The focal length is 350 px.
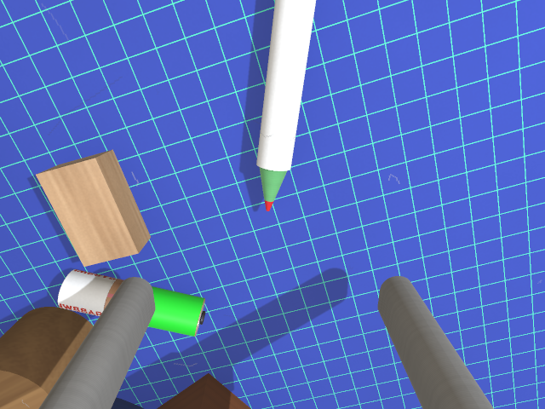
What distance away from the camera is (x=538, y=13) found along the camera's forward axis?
10.3 cm

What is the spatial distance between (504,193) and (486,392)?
3.70 inches

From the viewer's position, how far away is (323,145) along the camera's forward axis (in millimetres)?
117

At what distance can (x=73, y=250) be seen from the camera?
0.132m

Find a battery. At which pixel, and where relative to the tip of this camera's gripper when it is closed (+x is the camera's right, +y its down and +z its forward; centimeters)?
(102, 287), offset (-5.9, 0.0, 1.3)

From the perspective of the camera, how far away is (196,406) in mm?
140

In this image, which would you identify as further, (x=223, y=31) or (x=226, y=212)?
(x=226, y=212)

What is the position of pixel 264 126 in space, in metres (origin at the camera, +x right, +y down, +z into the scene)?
(-0.002, -0.024, 0.106)

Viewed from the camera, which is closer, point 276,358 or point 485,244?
point 485,244

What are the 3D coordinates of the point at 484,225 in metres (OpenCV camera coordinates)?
(0.077, 0.008, 0.127)

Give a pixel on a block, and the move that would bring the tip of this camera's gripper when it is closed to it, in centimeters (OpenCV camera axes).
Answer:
(95, 208), offset (-5.5, -2.9, 0.0)

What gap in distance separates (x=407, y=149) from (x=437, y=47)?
1.25 inches

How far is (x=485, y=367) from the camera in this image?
15.1cm

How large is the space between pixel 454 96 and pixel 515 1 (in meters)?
0.030

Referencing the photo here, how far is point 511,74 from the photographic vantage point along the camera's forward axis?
10.9 centimetres

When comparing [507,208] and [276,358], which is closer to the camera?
[507,208]

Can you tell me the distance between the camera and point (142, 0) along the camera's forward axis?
103mm

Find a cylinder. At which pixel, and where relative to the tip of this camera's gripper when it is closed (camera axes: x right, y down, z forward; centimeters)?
[37,354], offset (-7.9, 2.2, 0.8)

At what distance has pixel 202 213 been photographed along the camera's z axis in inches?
4.98

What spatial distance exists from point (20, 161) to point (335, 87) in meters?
0.109
